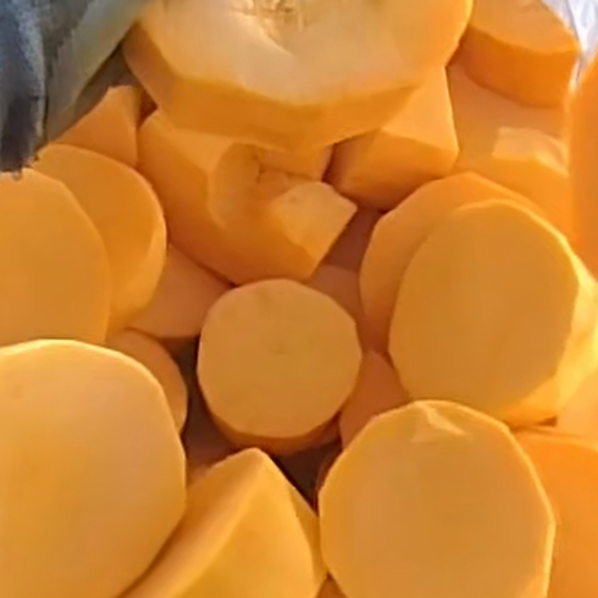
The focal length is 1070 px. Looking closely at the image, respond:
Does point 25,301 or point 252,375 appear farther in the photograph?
point 252,375

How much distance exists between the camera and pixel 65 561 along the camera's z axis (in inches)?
15.50

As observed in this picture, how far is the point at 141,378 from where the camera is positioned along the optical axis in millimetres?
406

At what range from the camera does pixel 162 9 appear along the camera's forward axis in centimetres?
33.5

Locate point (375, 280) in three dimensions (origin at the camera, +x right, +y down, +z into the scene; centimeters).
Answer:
(3.7, -0.9, 51.5)

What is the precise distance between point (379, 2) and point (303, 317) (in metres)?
0.20

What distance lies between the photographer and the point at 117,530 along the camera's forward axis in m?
0.40

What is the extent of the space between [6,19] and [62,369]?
139 millimetres

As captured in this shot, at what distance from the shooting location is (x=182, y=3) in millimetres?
336

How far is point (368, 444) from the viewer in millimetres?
408

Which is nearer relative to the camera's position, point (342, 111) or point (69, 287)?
point (342, 111)

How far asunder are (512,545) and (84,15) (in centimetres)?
23.1

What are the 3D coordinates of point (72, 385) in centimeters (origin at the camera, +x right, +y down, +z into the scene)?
(-8.1, 3.0, 39.4)

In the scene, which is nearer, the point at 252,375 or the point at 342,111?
the point at 342,111

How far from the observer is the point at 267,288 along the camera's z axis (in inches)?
20.15

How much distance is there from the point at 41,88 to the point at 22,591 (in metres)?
0.18

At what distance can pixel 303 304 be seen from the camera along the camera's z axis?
20.06 inches

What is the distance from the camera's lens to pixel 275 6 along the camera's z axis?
1.112 ft

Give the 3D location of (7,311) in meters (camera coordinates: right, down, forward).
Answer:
(-0.119, 0.004, 0.447)

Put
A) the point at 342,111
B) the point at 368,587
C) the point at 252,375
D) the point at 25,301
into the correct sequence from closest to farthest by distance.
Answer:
the point at 342,111 < the point at 368,587 < the point at 25,301 < the point at 252,375

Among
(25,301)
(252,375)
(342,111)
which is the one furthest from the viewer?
(252,375)

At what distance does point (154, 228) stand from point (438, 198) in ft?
0.43

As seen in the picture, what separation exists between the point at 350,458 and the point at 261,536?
0.05m
